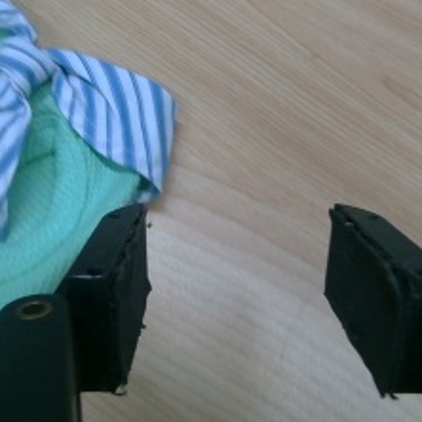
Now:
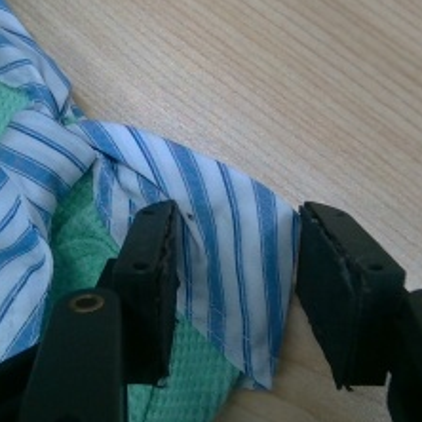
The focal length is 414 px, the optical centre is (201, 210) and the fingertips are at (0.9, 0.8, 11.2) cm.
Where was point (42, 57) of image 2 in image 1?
[22, 13]
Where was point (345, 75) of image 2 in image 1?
[207, 44]
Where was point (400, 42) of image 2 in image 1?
[238, 29]
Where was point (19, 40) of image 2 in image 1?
out of view
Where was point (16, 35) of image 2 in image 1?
out of view
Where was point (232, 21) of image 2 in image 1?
[141, 13]
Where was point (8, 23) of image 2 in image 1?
out of view
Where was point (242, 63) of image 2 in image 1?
[147, 35]
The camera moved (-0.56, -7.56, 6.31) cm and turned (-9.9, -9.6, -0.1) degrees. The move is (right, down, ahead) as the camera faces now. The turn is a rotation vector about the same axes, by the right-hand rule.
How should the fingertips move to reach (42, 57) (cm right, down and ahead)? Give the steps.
In image 1: (22, 13)
Lens distortion: small
Without the rotation = (22, 13) rotated by (9.9, 9.6, 0.1) degrees = (86, -69)
Disparity in y = -69 - 57 = -126 px
Pixels from centre = -69 - 210 = -279 px
Depth = (focal length * move down - pixels from centre * move ahead) / disparity = (414 * (-7.56) - (-279) * 6.31) / (-126) = (-3129.84 - (-1760.49)) / (-126) = -1369.35 / (-126) = 10.9 cm
Right of the camera = (x - centre x) * depth / focal length = (42 - 201) * 10.9 / 414 = -4.2 cm
Down from the camera = (y - centre y) * depth / focal length = (57 - 210) * 10.9 / 414 = -4.0 cm
From the fingertips = (right, down, depth) - fingertips = (-4.2, -4.0, 10.9) - (0.9, 0.8, 11.2) = (-5.1, -4.8, -0.3) cm
Between the fingers? no
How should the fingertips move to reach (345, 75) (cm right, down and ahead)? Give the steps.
In image 1: (207, 44)
Lens distortion: small
Without the rotation = (207, 44) rotated by (9.9, 9.6, 0.1) degrees = (282, -50)
Disparity in y = -50 - 75 = -125 px
Pixels from centre = -50 - 210 = -260 px
Depth = (focal length * move down - pixels from centre * move ahead) / disparity = (414 * (-7.56) - (-260) * 6.31) / (-125) = (-3129.84 - (-1640.6)) / (-125) = -1489.24 / (-125) = 11.9 cm
Right of the camera = (x - centre x) * depth / focal length = (345 - 201) * 11.9 / 414 = 4.1 cm
Down from the camera = (y - centre y) * depth / focal length = (75 - 210) * 11.9 / 414 = -3.9 cm
From the fingertips = (right, down, depth) - fingertips = (4.1, -3.9, 11.9) - (0.9, 0.8, 11.2) = (3.2, -4.7, 0.7) cm
Between the fingers? no
